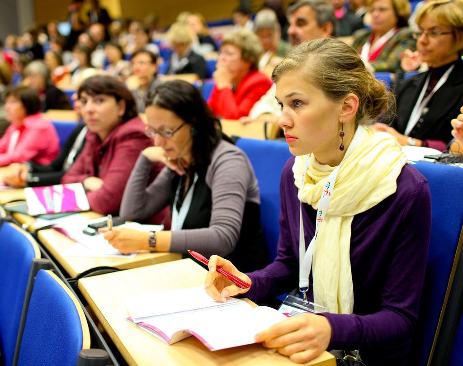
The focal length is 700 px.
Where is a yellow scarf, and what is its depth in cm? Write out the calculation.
Location: (347, 202)
Edge pixels: (319, 302), (369, 129)
Apparent size = sqrt((369 - 319)^2 + (302 - 129)^2) = 180 px
Real size: about 34.4 cm
Depth = focal length * real size / apparent size = 700 * 34.4 / 180 = 133.8 cm
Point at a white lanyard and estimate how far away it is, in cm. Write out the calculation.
Location: (320, 216)
Edge pixels: (303, 299), (360, 125)
Apparent size = sqrt((360 - 303)^2 + (299 - 125)^2) = 183 px
Real size: about 35.4 cm
Depth = focal length * real size / apparent size = 700 * 35.4 / 183 = 135.4 cm
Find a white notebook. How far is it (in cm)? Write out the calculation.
Location: (201, 318)
Edge pixels: (129, 312), (283, 319)
Apparent size = sqrt((283 - 129)^2 + (319 - 312)^2) = 154 px
Real size: about 26.6 cm
Depth = focal length * real size / apparent size = 700 * 26.6 / 154 = 120.9 cm
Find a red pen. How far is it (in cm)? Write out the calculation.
Location: (221, 271)
Edge pixels: (188, 250), (248, 287)
Apparent size = sqrt((248 - 188)^2 + (287 - 250)^2) = 70 px
Real size: about 12.8 cm
Depth = focal length * real size / apparent size = 700 * 12.8 / 70 = 128.0 cm
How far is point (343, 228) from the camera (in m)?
1.340
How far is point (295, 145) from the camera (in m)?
1.324
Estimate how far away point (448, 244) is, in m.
1.362
